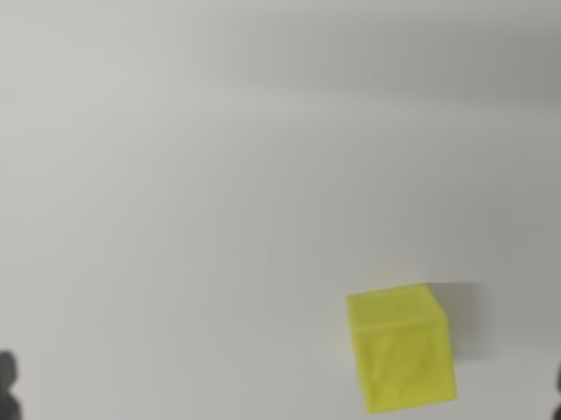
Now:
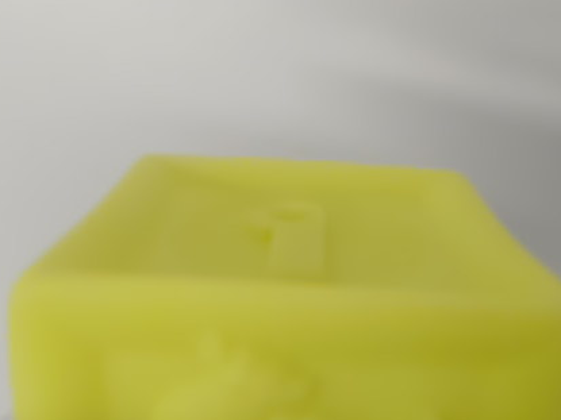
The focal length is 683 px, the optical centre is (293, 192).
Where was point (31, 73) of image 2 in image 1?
[237, 326]
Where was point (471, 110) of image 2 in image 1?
[493, 290]
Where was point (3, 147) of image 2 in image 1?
[226, 371]
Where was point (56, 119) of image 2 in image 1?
[254, 348]
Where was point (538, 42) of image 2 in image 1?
[522, 246]
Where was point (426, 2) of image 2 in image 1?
[453, 239]
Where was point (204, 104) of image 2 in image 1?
[338, 321]
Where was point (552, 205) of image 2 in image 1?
[554, 333]
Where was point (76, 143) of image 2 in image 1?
[268, 359]
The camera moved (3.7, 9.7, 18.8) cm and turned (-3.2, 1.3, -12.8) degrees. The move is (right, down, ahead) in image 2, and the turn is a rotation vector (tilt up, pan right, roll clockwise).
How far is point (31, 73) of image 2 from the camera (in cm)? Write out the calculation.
Match in image 1: (237, 326)
Lens distortion: small
With the camera's turn undone = (237, 326) rotated by (3.2, -1.3, 12.8) degrees = (198, 270)
Disparity in y = 270 - 73 = 197 px
Pixels from centre = 270 - 192 = 78 px
Depth = (focal length * move down - pixels from centre * move ahead) / disparity = (683 * 9.7 - 78 * 18.8) / 197 = (6625.1 - 1466.4) / 197 = 5158.7 / 197 = 26.2 cm
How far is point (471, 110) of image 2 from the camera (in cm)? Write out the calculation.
Match in image 1: (493, 290)
Lens distortion: small
With the camera's turn undone = (493, 290) rotated by (3.2, -1.3, 12.8) degrees = (453, 291)
Disparity in y = 291 - 110 = 181 px
Pixels from centre = 291 - 192 = 99 px
Depth = (focal length * move down - pixels from centre * move ahead) / disparity = (683 * 9.7 - 99 * 18.8) / 181 = (6625.1 - 1861.2) / 181 = 4763.9 / 181 = 26.3 cm
